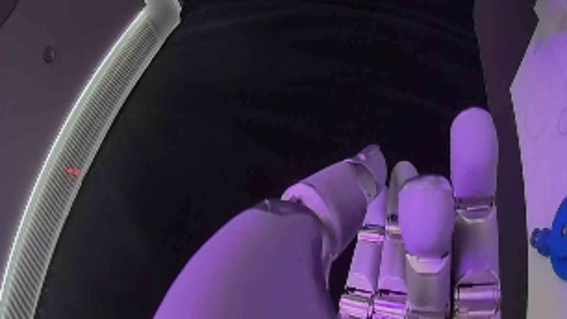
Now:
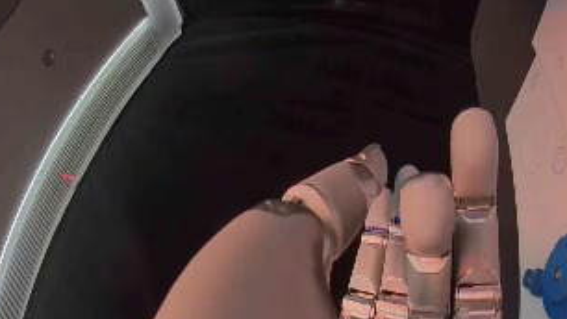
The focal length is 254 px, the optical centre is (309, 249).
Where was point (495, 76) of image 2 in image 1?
[498, 47]
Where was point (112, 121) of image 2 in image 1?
[114, 113]
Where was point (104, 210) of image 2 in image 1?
[111, 201]
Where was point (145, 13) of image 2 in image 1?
[143, 4]
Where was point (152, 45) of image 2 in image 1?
[152, 35]
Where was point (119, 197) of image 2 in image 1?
[125, 187]
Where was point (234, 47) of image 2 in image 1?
[234, 31]
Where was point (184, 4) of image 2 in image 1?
out of view
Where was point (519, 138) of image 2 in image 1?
[524, 104]
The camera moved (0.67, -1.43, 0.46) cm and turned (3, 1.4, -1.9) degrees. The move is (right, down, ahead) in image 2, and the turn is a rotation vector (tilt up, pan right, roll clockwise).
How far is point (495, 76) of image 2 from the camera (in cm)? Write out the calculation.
In image 1: (498, 47)
Lens distortion: too large to triangulate
Depth ≈ 32.2 cm
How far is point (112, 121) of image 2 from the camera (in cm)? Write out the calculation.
In image 1: (114, 113)
Lens distortion: too large to triangulate
Depth ≈ 107.4 cm
